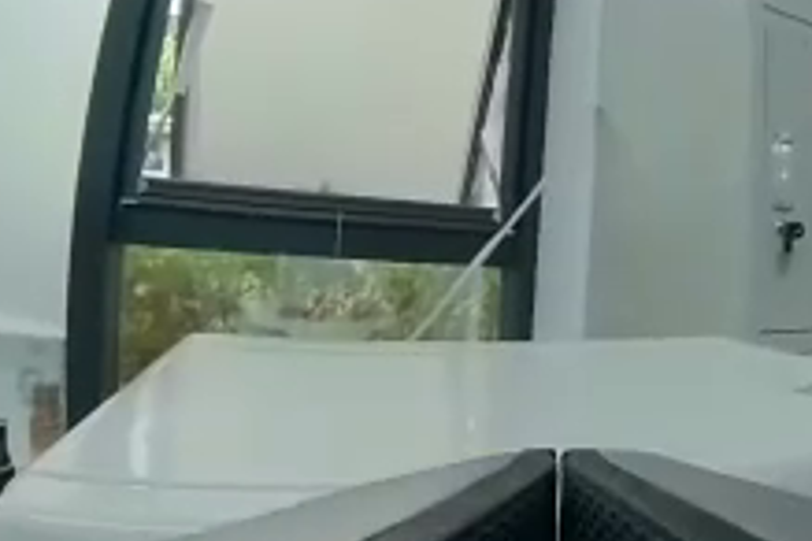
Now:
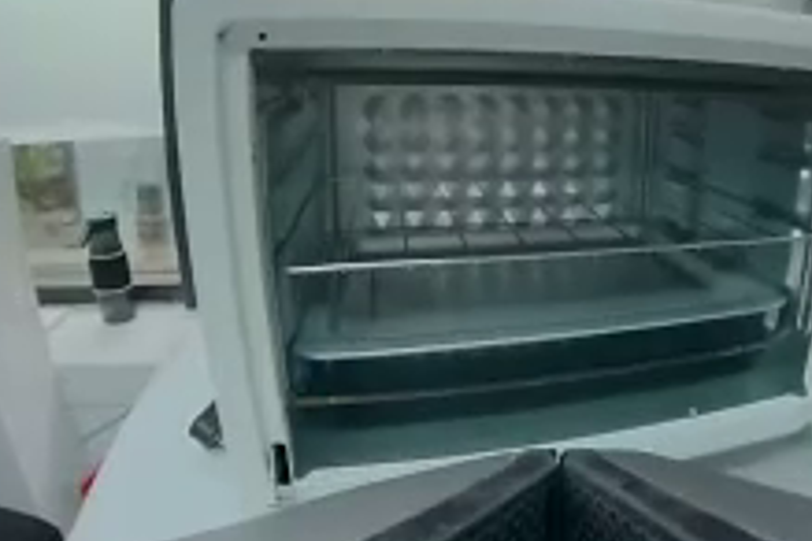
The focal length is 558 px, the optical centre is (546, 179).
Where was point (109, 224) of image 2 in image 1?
out of view
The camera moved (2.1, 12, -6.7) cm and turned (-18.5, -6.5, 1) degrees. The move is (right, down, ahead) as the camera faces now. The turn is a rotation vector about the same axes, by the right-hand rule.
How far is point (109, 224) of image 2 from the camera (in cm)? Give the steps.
Match in image 1: out of view, so can't triangulate
Estimated depth ~ 103.8 cm
